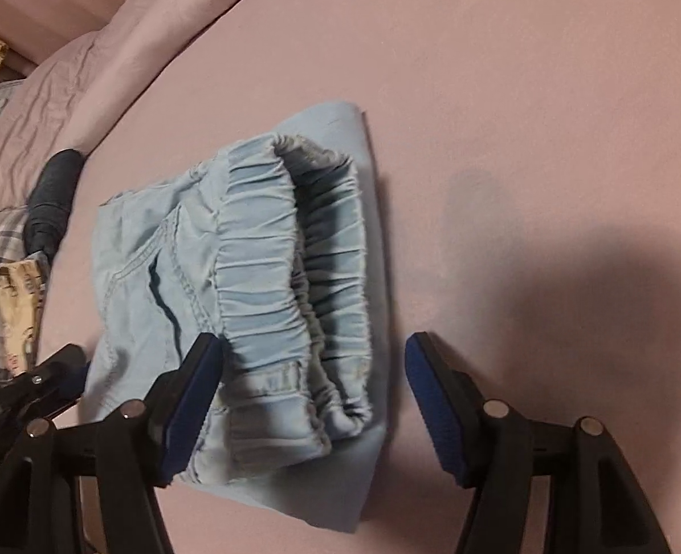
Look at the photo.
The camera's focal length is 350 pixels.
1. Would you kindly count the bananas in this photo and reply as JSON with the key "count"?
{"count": 0}
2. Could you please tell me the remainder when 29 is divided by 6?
The remainder is 5.
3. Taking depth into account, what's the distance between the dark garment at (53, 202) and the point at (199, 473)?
23.7 inches.
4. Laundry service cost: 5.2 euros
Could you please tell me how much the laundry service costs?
The laundry service costs 5.2 euros.
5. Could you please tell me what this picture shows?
A folded light blue denim garment with a gathered waistband lies on a flat blue-grey item on a pink fabric surface, with dark gripper fingers in front and other cloth items at the left.
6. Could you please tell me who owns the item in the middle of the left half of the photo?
Sorry, the photo can't show that.
